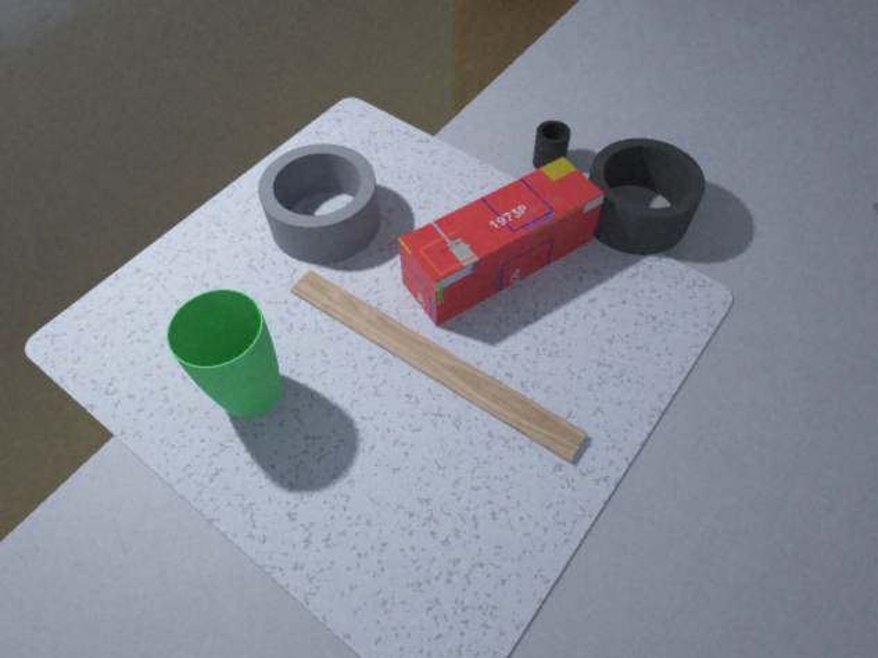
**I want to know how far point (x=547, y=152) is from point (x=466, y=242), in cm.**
16.6

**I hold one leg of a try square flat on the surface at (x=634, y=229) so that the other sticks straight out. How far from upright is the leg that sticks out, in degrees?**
90

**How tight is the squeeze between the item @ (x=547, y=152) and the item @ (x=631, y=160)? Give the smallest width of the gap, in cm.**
3.8

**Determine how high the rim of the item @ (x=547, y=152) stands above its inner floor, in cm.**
3.6

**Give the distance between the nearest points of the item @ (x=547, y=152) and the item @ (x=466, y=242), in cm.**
4.4

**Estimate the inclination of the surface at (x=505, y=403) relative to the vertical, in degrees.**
90

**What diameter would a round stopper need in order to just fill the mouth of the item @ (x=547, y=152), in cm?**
2.3

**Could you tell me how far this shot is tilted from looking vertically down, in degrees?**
33

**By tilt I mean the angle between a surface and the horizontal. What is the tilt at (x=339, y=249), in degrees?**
90

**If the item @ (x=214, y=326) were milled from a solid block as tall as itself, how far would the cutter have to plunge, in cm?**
8.8

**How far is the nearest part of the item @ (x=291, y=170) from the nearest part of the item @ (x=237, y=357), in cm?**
10.2

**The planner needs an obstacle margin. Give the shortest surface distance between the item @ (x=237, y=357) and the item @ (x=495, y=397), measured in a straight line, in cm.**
6.4

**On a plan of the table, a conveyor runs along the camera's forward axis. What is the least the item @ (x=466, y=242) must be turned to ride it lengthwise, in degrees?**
58

